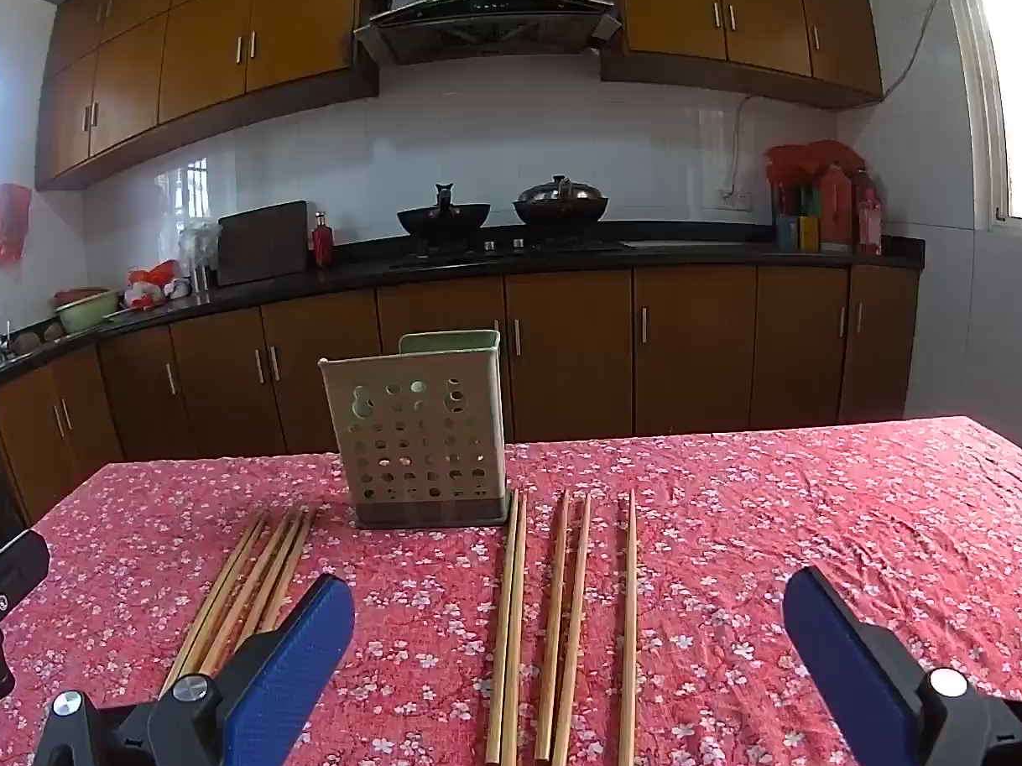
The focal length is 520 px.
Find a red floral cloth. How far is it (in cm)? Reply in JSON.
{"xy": [946, 543], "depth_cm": 33.1}
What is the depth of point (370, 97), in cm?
162.7
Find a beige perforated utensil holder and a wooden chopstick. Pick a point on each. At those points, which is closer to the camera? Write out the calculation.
Beige perforated utensil holder: pixel (419, 433), depth ≈ 37.0 cm
Wooden chopstick: pixel (563, 513), depth ≈ 40.9 cm
Compare the depths: 37.0 < 40.9
Answer: beige perforated utensil holder
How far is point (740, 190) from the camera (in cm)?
195.7
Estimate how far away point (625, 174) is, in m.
1.89
